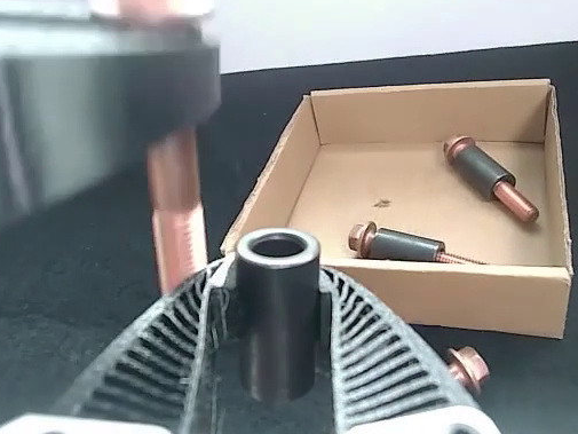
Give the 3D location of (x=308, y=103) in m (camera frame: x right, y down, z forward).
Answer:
(0.015, -0.085, 0.386)

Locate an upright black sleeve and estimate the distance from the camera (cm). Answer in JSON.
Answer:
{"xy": [279, 334], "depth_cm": 11.8}

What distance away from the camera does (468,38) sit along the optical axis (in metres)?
0.462

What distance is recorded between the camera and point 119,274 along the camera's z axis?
14.29 inches

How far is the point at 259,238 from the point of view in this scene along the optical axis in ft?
0.398

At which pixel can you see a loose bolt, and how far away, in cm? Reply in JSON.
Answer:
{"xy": [465, 365], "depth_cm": 23.1}

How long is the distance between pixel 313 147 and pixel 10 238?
260 mm

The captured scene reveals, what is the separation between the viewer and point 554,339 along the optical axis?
0.244m

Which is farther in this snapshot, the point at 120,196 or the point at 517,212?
the point at 120,196

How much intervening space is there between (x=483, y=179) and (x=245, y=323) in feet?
0.780

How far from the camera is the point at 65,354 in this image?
32.0cm

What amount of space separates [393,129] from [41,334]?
274 mm

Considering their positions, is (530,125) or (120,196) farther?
(120,196)

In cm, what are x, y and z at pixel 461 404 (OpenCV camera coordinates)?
(2.8, 3.0, 8.7)

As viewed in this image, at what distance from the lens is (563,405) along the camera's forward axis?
0.726 feet

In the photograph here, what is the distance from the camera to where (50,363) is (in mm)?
317

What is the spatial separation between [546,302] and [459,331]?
0.046 m

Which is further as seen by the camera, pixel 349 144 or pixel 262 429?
pixel 349 144

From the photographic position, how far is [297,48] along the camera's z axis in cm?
51.8

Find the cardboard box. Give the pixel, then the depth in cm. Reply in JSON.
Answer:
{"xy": [466, 292], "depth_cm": 23.8}
